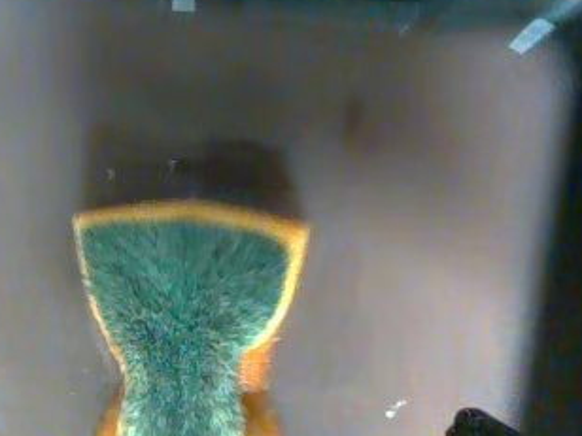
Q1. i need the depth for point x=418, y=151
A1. 6.7 inches

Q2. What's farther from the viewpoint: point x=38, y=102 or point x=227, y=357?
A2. point x=38, y=102

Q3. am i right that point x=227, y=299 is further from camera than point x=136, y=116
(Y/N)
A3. N

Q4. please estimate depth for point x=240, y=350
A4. 5.3 inches

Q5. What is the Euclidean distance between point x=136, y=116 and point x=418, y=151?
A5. 3.0 inches

